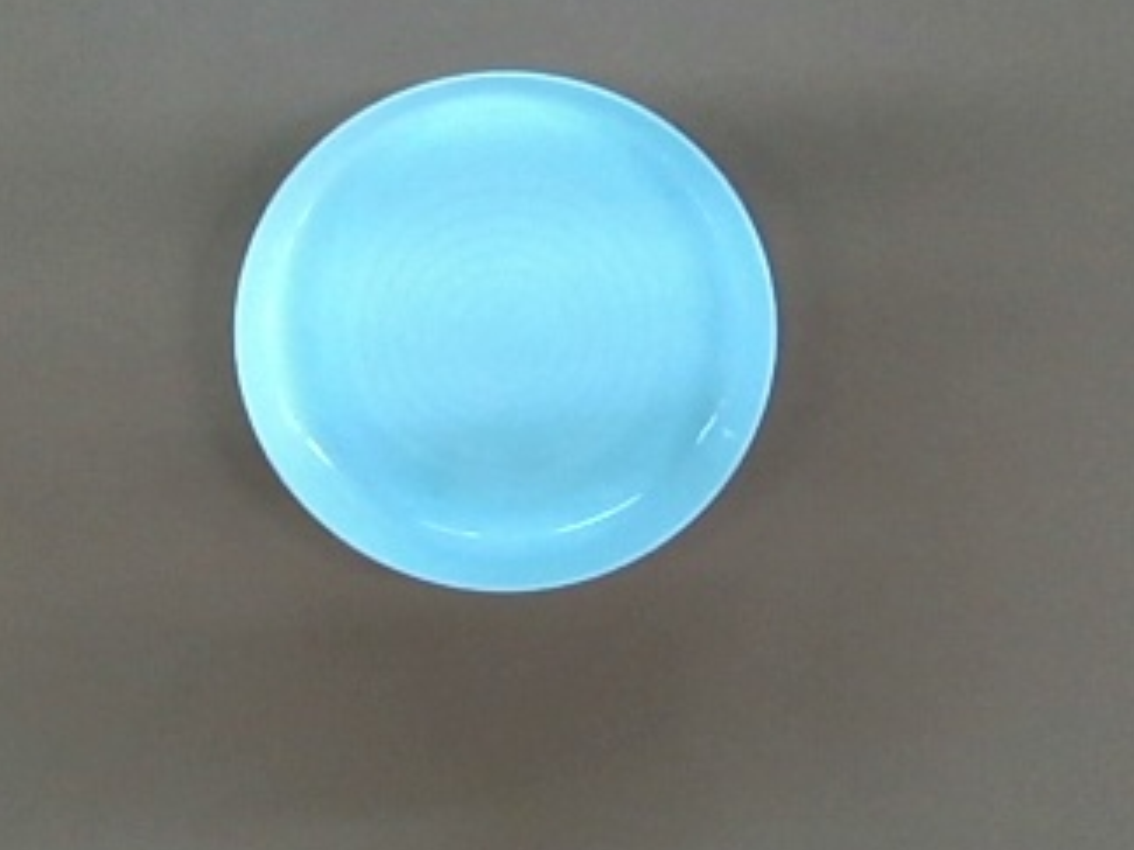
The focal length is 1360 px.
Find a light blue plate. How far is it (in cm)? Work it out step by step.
Position in the image: (509, 306)
Endpoints: (236, 332), (775, 332)
Size in the image = 775 - 236 = 539 px
Physical size: about 18.4 cm
Distance = focal length * physical size / size in the image = 1360 * 18.4 / 539 = 46.4 cm
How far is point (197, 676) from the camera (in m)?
0.53
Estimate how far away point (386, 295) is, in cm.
47.0
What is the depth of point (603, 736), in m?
0.54
